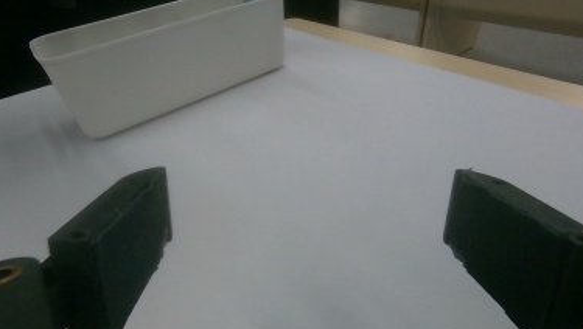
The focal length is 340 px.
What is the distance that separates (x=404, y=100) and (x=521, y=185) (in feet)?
0.481

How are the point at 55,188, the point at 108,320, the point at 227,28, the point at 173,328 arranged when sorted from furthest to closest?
1. the point at 227,28
2. the point at 55,188
3. the point at 173,328
4. the point at 108,320

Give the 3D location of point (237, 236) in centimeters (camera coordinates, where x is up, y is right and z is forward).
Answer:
(-5.1, -3.9, 23.9)

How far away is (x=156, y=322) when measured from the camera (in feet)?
0.635

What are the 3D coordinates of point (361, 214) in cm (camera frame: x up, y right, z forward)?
(-3.6, 5.0, 24.7)

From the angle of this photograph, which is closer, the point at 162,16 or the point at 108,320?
the point at 108,320

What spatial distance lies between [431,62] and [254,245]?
386mm

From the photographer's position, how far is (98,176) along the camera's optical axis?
0.304 meters

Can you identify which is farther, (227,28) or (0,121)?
(0,121)

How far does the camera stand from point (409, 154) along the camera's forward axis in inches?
11.65

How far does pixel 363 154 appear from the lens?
30.0 centimetres

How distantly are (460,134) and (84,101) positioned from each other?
356 mm

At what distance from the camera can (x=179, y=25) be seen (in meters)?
0.338

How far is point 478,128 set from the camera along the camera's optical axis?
1.045 feet

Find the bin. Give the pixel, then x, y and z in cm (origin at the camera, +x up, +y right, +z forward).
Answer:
(164, 51), at (11.6, -13.1, 34.0)

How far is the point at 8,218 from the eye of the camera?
0.882 feet

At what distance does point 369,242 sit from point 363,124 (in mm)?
143

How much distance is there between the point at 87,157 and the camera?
328mm
